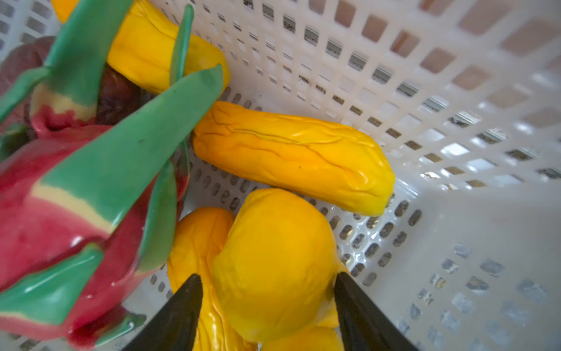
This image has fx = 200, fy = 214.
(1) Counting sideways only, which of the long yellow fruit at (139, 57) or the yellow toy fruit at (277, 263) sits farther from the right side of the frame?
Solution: the long yellow fruit
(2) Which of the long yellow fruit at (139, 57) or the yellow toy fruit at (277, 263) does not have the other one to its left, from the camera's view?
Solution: the long yellow fruit
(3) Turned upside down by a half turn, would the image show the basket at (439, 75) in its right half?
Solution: no
